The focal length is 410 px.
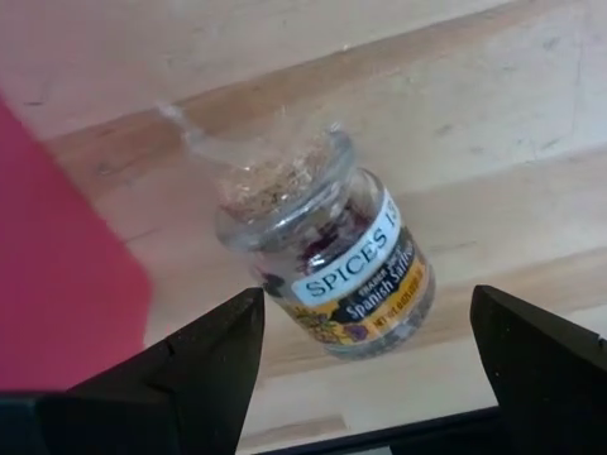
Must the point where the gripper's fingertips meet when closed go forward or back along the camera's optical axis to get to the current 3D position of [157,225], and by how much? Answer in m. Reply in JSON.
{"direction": "forward", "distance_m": 0.021}

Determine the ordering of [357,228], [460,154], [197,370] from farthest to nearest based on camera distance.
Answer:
[460,154] > [357,228] > [197,370]

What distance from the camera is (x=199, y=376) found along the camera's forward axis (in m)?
0.068

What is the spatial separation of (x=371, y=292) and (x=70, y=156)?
0.291 ft

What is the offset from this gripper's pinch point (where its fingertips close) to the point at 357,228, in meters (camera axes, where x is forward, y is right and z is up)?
(-0.016, -0.006, 0.020)

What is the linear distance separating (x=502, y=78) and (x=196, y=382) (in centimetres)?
10.0

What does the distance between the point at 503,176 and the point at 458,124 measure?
2.4 centimetres

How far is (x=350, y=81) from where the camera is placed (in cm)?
10.3

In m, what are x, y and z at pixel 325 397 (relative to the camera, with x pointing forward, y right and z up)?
(0.190, 0.011, -0.079)

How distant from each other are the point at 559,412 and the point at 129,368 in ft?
0.240

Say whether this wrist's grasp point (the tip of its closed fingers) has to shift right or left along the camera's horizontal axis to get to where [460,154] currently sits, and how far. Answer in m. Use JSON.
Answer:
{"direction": "right", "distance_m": 0.028}

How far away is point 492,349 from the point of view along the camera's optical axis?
0.299ft

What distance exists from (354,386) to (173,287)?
9.4cm

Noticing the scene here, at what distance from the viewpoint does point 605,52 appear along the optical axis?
0.098 meters

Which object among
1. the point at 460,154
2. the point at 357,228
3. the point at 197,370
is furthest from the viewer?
the point at 460,154

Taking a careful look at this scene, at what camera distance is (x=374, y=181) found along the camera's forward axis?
0.101m

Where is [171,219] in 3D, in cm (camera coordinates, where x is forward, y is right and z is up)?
(12.8, -4.0, 0.2)

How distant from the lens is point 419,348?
169 mm

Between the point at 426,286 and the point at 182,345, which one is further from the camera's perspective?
the point at 426,286

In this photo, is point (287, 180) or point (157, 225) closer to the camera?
point (287, 180)

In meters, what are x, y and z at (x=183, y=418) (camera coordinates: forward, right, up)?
(0.063, -0.018, -0.029)

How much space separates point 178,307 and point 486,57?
0.127 meters

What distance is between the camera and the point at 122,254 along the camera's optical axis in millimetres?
131

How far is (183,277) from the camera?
0.468 feet

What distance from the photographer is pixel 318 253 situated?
0.093 meters

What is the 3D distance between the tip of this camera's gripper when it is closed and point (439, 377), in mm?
99
